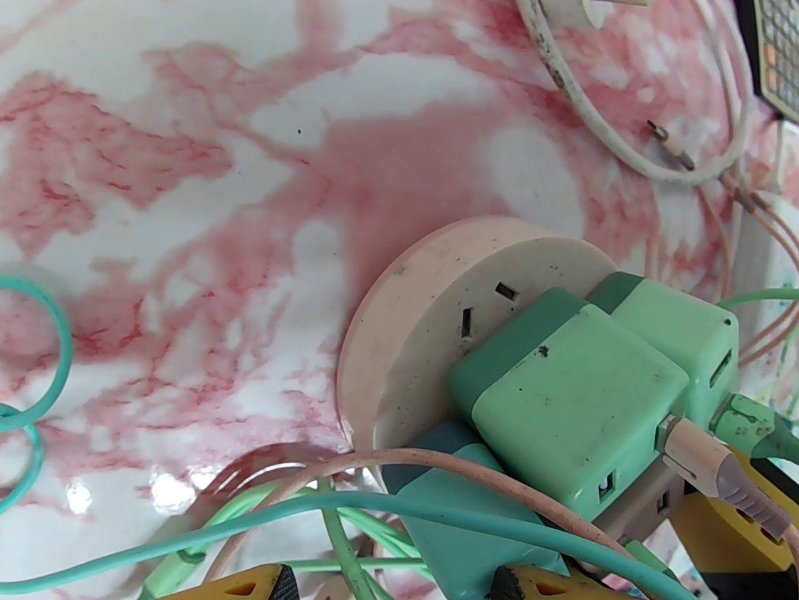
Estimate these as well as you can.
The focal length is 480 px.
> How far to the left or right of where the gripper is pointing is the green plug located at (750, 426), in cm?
Estimate: 10.4cm right.
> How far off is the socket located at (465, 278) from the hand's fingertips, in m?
roughly 0.071m
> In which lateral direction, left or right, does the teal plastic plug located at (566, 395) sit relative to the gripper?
My answer: right.
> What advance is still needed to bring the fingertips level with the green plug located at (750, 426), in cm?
1.6cm along the approach axis.
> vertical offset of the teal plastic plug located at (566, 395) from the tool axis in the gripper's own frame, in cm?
The gripper should go 2.8cm up.
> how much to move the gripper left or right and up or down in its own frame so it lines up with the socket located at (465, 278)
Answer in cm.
Move 2.5cm right and 4.5cm up.
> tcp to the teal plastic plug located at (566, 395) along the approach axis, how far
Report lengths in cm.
That'd be 2.1cm.
